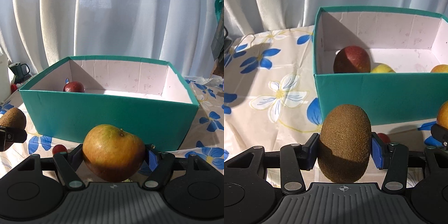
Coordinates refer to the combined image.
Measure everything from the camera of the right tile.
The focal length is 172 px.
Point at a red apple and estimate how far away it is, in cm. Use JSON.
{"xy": [351, 59], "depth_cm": 26.7}
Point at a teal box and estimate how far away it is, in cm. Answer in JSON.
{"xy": [389, 95], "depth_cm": 20.2}
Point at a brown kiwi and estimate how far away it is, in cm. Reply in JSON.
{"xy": [344, 141], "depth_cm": 12.0}
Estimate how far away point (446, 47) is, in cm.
33.6
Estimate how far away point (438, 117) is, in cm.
18.9
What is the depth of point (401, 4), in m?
0.481
